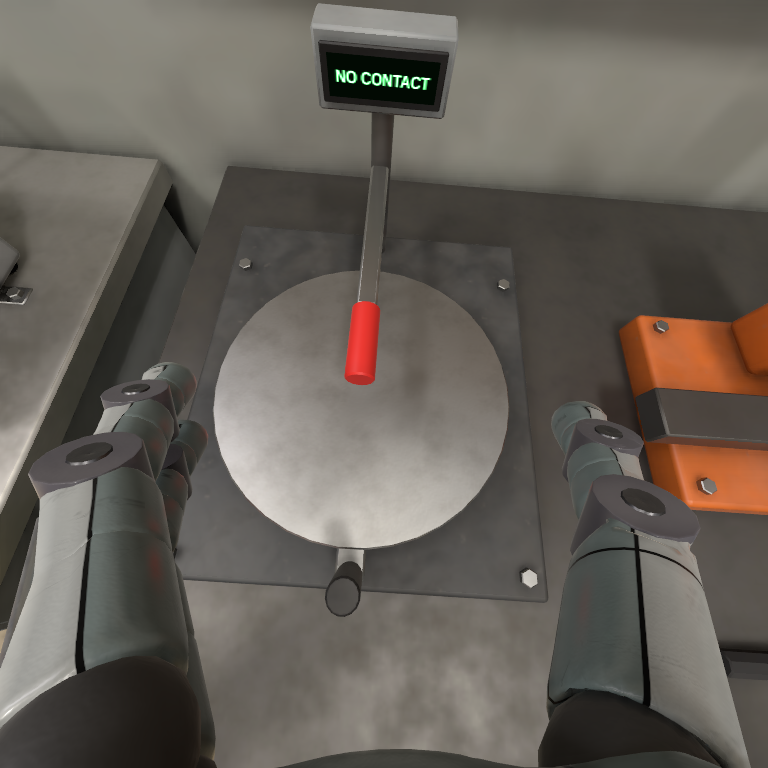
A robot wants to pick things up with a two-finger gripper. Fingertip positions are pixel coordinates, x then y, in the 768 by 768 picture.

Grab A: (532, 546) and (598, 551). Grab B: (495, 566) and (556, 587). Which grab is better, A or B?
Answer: B

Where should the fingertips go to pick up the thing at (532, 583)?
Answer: [[506, 576], [545, 577]]

